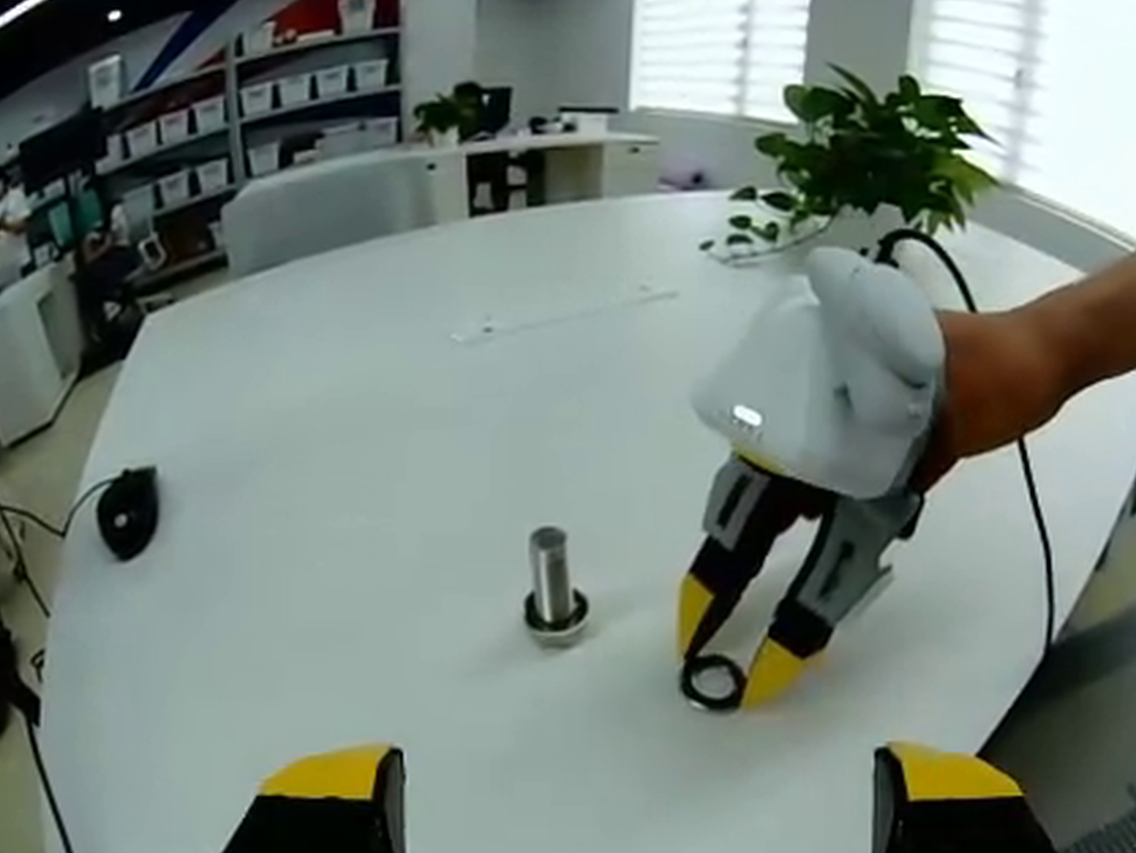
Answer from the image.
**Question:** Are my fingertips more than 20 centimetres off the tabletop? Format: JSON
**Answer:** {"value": false}

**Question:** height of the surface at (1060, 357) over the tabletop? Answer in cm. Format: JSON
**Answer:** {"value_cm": 19.0}

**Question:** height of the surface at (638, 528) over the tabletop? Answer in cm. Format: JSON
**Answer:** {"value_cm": 0.0}

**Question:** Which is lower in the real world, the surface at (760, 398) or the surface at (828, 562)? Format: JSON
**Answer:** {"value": "surface at (828, 562)"}

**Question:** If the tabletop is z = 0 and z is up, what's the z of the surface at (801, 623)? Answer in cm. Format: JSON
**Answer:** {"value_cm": 6.4}

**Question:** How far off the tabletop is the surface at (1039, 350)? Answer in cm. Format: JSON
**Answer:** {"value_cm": 19.0}

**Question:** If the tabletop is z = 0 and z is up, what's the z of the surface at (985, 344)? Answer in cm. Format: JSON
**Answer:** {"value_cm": 18.6}

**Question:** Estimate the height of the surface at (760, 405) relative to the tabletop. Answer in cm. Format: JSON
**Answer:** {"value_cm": 16.8}

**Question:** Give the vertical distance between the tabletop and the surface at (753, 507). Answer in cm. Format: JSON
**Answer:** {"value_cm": 8.9}

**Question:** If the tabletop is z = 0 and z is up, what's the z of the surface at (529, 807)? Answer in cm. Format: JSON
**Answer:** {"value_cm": 0.0}

